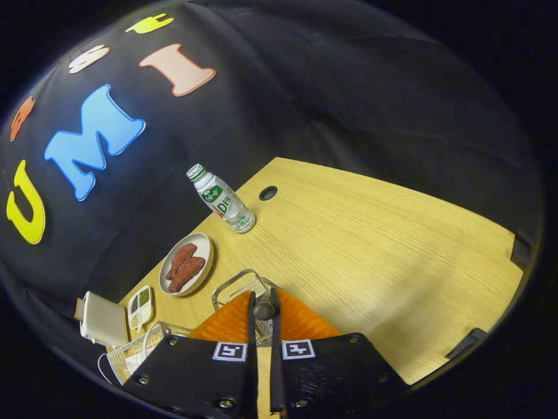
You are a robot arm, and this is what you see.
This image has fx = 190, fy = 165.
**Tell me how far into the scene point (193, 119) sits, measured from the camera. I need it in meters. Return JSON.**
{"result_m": 0.492}

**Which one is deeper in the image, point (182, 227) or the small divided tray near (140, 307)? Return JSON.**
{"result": "point (182, 227)"}

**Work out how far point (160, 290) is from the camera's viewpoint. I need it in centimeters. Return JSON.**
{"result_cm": 39.6}

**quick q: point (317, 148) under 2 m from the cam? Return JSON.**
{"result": true}

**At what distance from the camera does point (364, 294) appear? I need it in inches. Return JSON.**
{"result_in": 7.8}

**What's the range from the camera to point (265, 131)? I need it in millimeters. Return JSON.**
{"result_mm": 632}

